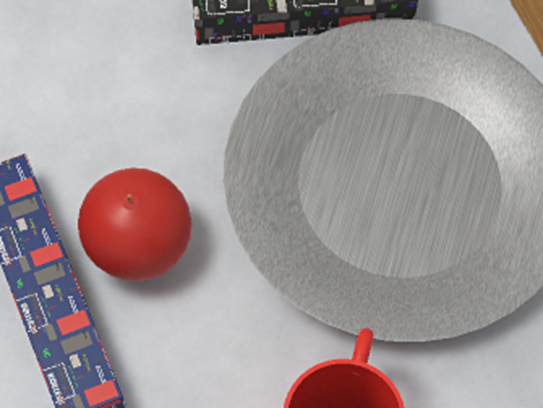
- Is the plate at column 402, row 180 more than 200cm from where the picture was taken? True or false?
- False.
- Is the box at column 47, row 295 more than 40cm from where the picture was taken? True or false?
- True.
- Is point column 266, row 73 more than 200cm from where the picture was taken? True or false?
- False.
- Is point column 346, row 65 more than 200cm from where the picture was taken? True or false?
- False.
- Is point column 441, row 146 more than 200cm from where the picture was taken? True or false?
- False.
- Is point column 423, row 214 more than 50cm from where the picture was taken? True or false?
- True.
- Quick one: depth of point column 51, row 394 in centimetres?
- 91.9cm.
